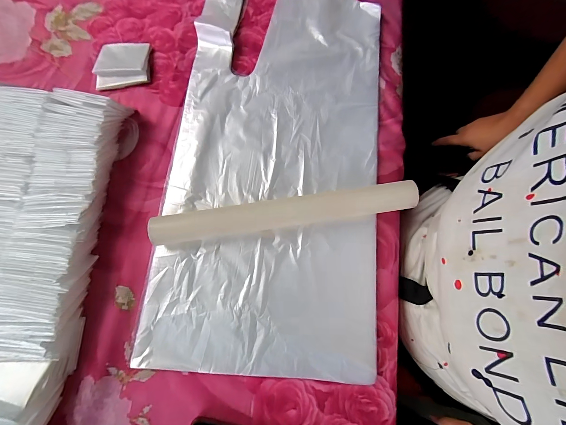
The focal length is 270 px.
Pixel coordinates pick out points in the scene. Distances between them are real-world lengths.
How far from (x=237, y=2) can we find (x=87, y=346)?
580 mm

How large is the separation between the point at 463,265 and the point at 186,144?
1.274 feet

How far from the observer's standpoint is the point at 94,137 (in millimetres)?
377

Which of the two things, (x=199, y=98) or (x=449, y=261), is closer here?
(x=449, y=261)

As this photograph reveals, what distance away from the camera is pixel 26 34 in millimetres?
473

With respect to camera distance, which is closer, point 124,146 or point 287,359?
point 287,359

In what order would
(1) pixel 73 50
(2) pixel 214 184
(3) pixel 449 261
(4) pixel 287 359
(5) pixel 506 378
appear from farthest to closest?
1. (1) pixel 73 50
2. (2) pixel 214 184
3. (4) pixel 287 359
4. (3) pixel 449 261
5. (5) pixel 506 378

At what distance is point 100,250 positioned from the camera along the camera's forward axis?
1.264ft

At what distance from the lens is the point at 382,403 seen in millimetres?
347

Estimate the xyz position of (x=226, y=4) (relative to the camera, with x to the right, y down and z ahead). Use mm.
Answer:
(-98, -364, 476)

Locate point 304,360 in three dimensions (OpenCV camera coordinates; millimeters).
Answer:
(27, 188, 346)

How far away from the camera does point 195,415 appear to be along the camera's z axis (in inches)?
13.25

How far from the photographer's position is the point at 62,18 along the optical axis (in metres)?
0.48

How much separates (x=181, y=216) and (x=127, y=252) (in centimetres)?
10.1

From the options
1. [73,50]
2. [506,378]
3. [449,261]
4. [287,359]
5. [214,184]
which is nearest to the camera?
[506,378]

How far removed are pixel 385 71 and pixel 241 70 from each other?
9.46 inches

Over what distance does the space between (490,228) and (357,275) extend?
6.98 inches

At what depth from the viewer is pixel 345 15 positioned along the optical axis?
1.546ft

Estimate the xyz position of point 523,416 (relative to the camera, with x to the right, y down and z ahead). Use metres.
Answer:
(0.165, 0.140, 0.187)

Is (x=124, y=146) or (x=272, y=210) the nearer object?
(x=272, y=210)

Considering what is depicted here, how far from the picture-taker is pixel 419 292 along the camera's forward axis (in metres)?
0.37

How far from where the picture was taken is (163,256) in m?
0.38

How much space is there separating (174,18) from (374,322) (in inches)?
23.15
